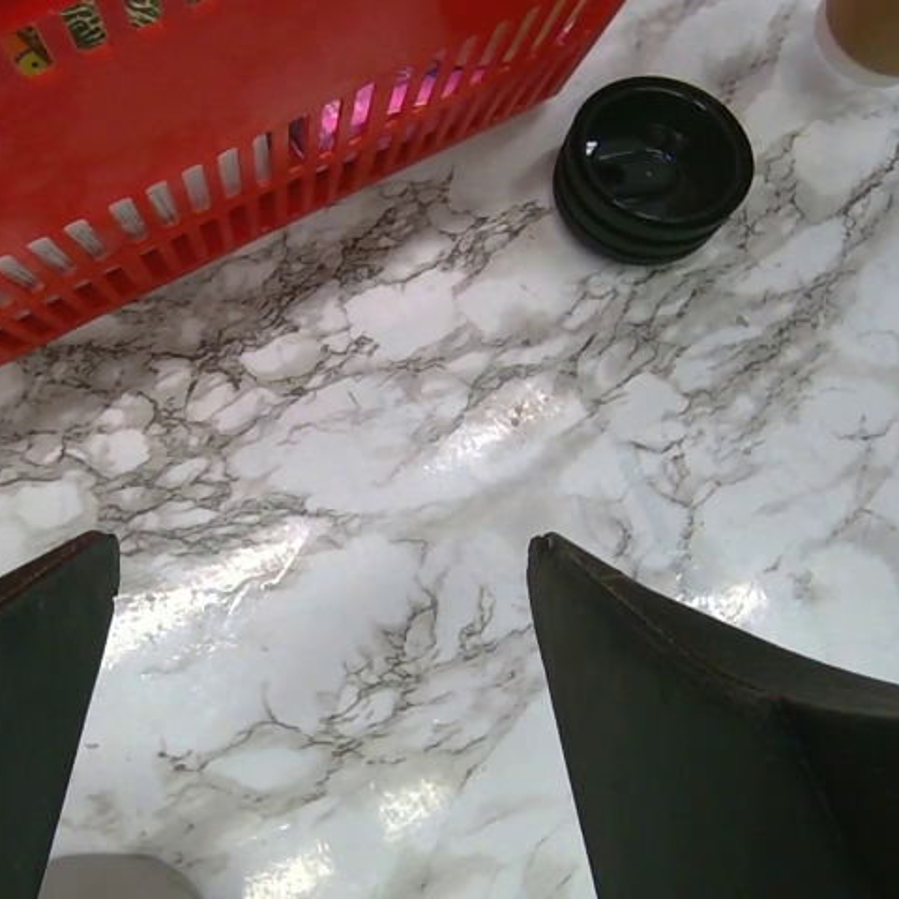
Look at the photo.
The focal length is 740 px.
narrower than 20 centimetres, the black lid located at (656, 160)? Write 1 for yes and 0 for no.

1

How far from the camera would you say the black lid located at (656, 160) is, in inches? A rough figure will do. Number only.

15

